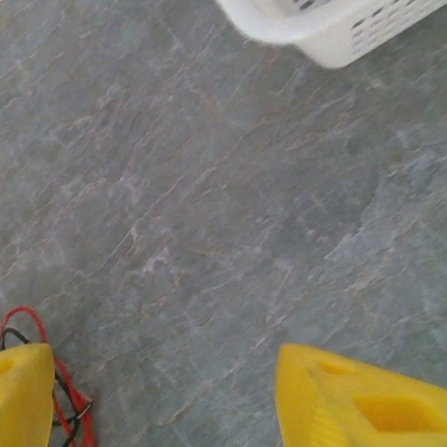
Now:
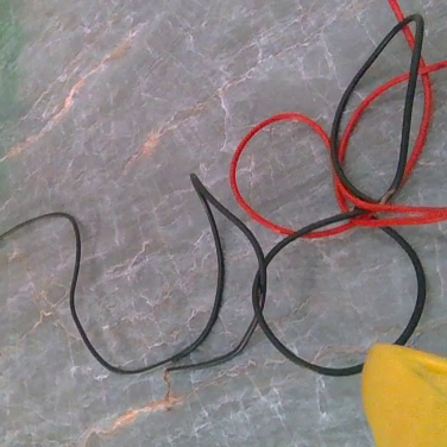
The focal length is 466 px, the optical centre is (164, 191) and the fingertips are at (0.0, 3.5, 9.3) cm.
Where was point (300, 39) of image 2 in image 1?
[41, 236]
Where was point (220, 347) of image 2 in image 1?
out of view
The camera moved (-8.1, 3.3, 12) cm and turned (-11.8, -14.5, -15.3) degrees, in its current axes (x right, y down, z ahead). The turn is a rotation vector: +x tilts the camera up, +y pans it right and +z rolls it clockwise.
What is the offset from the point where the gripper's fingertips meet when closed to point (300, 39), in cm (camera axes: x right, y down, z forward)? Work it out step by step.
Match in image 1: (41, 236)
Lens distortion: small
Without the rotation = (41, 236) rotated by (11.8, 14.5, 15.3) degrees = (166, 123)
Disparity in x = 166 − 300 = -134 px
Pixels from centre = 166 − 164 = 2 px
Depth = (focal length × move right − pixels from centre × move ahead) ÷ disparity = (466 × (-8.1) − 2 × 12) ÷ (-134) = (-3774.6 − 24) ÷ (-134) = -3798.6 ÷ (-134) = 28.3 cm
Right of the camera = (x − centre x) × depth ÷ focal length = (300 − 164) × 28.3 ÷ 466 = 8.3 cm
Down from the camera = (y − centre y) × depth ÷ focal length = (39 − 191) × 28.3 ÷ 466 = -9.2 cm
From the fingertips = (right, down, depth) − fingertips = (8.3, -9.2, 28.3) − (0.0, 3.5, 9.3) = (8.3, -12.7, 19.0) cm
Would closing now pinch that exact spot? no
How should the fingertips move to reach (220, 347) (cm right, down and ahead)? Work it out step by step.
Match in image 1: out of view, so can't triangulate
Depth ≈ 25.7 cm
Right of the camera = (x − centre x) × depth ÷ focal length = (220 − 164) × 25.7 ÷ 466 = 3.1 cm
Down from the camera = (y − centre y) × depth ÷ focal length = (347 − 191) × 25.7 ÷ 466 = 8.6 cm
From the fingertips = (right, down, depth) − fingertips = (3.1, 8.6, 25.7) − (0.0, 3.5, 9.3) = (3.1, 5.1, 16.4) cm
Would closing now pinch that exact spot? no
